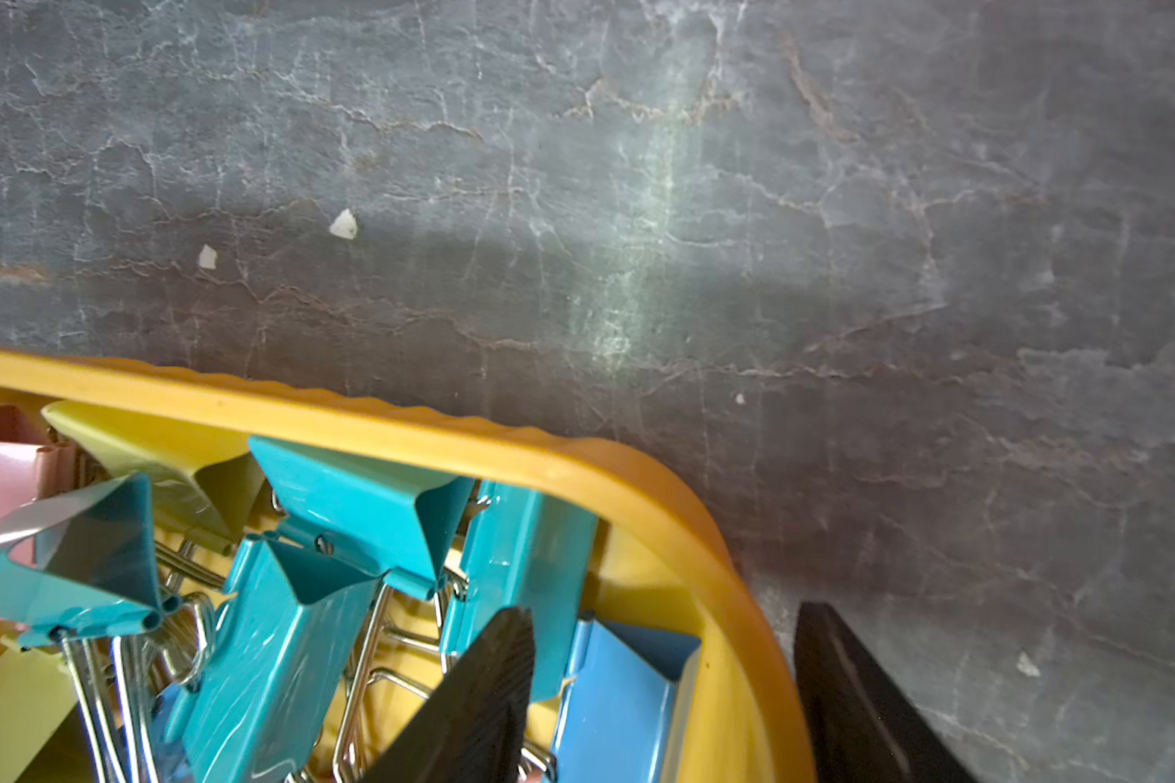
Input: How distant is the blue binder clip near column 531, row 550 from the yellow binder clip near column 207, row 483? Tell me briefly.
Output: Straight line: 9.4 cm.
